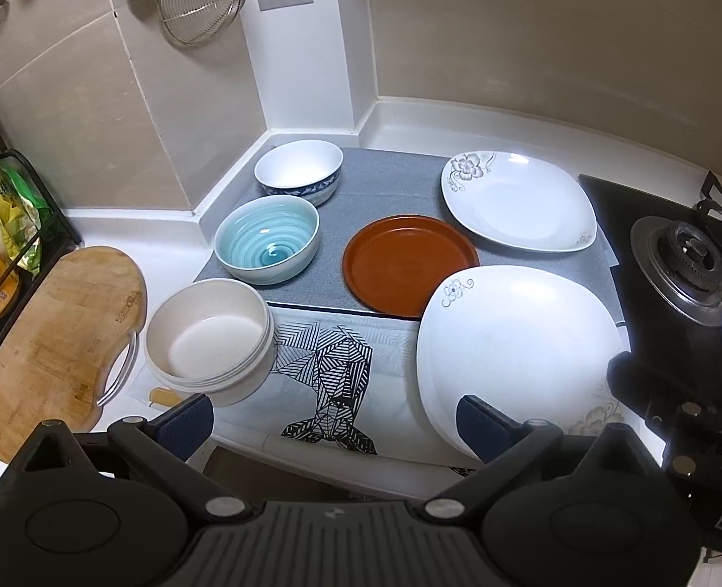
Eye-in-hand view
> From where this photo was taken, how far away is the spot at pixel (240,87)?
47 centimeters
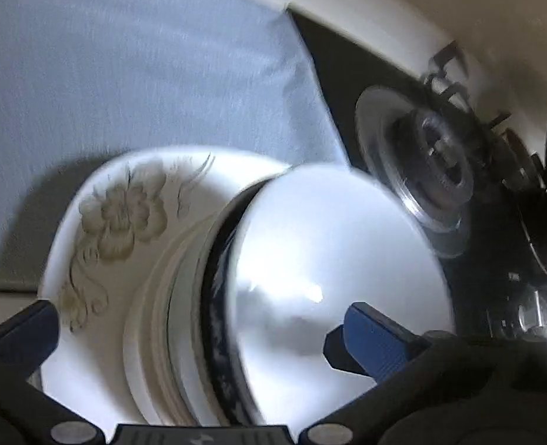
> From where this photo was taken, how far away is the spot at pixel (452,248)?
45 centimeters
